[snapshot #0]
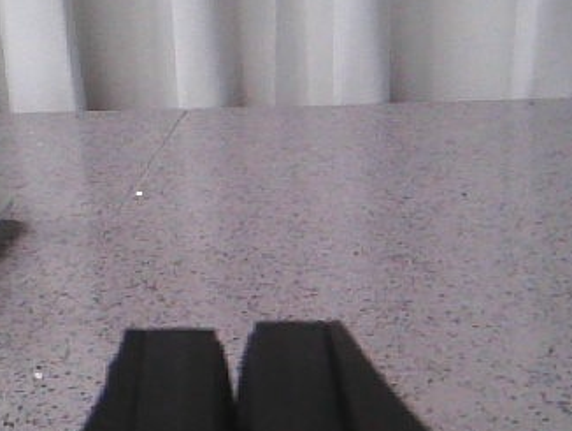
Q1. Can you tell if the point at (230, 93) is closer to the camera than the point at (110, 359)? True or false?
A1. false

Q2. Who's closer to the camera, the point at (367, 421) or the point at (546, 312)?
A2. It looks like the point at (367, 421) is nearer.

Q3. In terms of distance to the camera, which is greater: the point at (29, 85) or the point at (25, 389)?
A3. Looks like the point at (29, 85).

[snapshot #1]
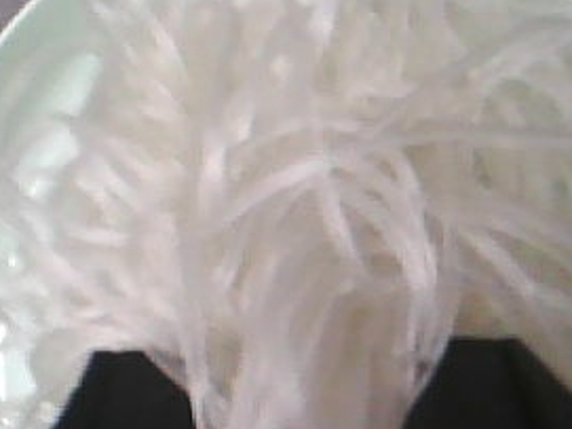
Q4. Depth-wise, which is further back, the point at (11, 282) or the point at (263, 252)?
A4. The farther one is the point at (11, 282).

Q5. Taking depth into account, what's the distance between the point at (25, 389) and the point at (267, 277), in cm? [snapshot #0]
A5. My estimate is 13.1cm.

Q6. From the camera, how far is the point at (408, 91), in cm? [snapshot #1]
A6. That's 15.2cm.

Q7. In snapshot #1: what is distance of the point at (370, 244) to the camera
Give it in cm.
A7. The point at (370, 244) sits about 13.5cm away.

